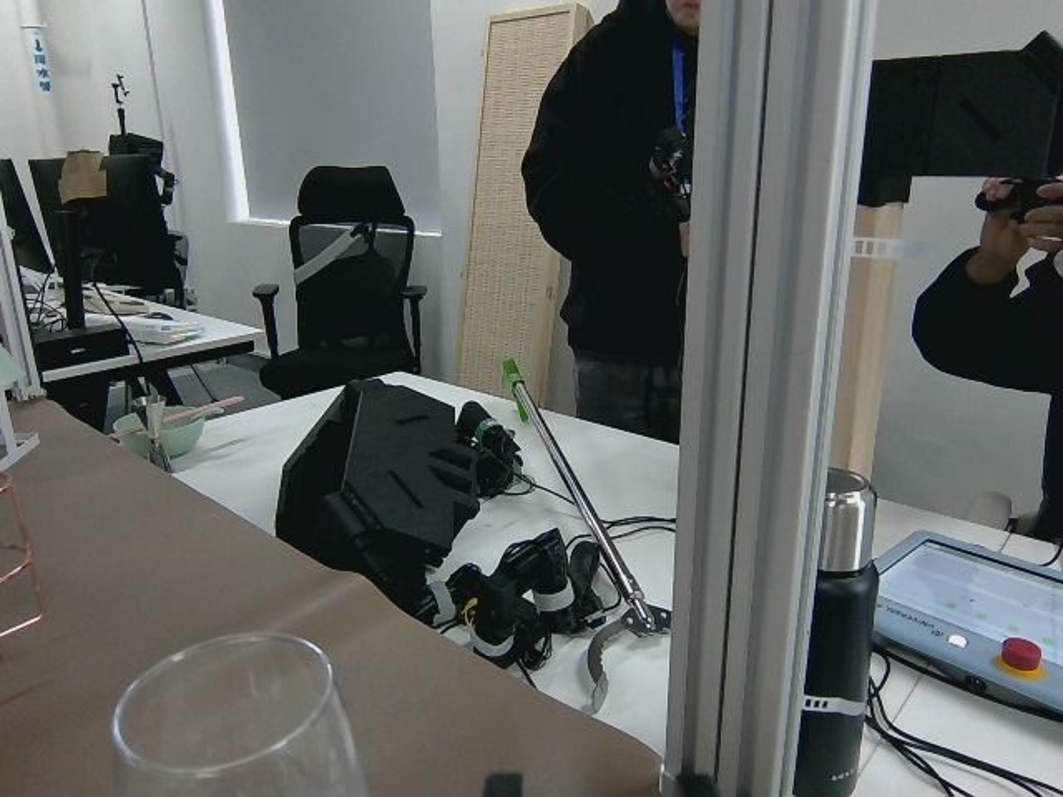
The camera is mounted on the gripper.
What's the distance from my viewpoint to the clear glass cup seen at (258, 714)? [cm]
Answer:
Around 25.1 cm
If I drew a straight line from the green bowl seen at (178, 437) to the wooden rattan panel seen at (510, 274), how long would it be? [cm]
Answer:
Around 165.5 cm
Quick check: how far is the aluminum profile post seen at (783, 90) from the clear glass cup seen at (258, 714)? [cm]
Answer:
Around 29.3 cm
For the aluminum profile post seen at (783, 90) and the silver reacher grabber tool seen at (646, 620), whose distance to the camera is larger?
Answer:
The silver reacher grabber tool
